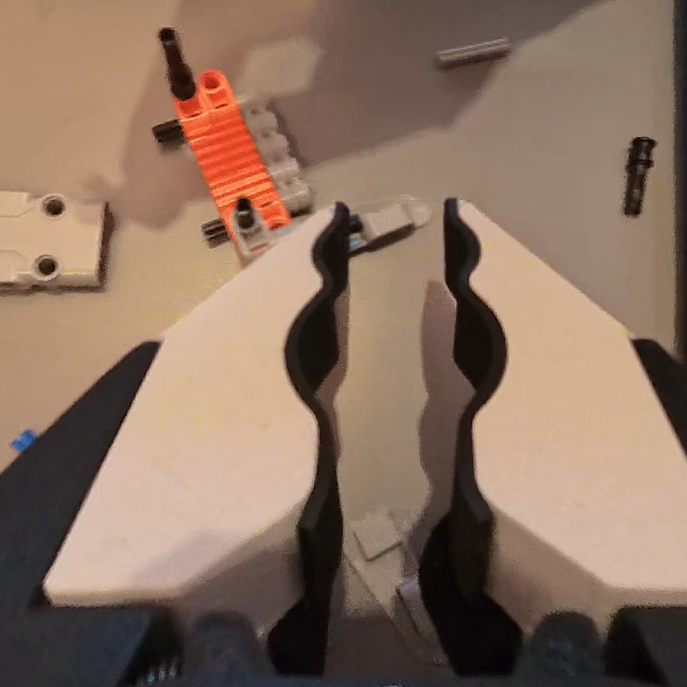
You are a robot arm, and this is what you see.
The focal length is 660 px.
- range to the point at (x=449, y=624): 0.165 meters
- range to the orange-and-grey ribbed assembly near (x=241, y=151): 0.179 meters
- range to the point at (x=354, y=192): 0.187 meters
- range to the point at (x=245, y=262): 0.177 meters
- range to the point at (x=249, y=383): 0.089 meters
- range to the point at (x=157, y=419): 0.085 meters
